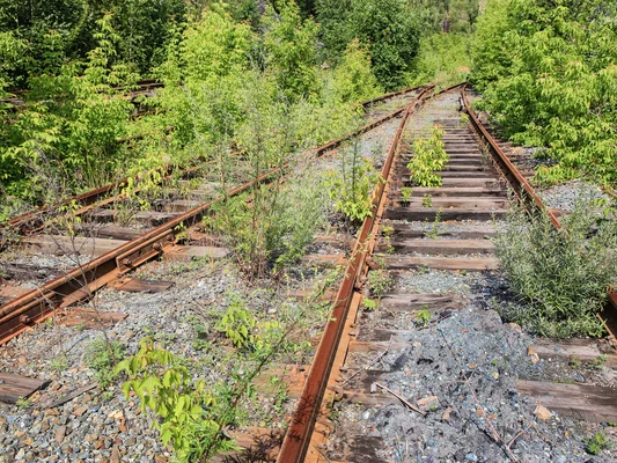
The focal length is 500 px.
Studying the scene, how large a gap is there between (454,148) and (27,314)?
9173mm

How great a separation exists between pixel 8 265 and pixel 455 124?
13.5 m

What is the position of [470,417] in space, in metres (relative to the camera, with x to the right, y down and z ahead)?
(0.90, 1.04, 2.76)

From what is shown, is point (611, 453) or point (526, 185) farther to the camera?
point (526, 185)

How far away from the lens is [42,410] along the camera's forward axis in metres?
2.85

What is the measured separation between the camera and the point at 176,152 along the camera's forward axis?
8604mm

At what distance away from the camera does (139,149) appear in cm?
881

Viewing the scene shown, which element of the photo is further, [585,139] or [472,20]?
[472,20]

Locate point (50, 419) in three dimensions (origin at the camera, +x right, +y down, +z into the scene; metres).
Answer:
(-1.42, 1.03, 2.77)

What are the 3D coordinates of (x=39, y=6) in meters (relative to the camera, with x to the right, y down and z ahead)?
(-10.61, -8.90, 19.89)

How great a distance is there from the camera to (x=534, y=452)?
2.52 metres

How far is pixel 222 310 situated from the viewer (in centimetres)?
389

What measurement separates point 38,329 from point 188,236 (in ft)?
6.39

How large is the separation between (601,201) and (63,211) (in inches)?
246

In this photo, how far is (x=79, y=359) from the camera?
11.0ft

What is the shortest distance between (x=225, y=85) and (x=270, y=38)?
322 inches

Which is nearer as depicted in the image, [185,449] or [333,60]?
[185,449]

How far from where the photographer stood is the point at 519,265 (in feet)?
12.8

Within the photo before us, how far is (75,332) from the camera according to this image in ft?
12.1

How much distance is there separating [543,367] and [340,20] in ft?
142

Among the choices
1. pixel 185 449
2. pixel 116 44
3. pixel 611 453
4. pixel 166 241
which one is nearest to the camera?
pixel 185 449

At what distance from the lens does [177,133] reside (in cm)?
960

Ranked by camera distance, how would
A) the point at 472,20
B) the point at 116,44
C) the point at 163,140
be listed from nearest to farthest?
the point at 163,140 < the point at 116,44 < the point at 472,20
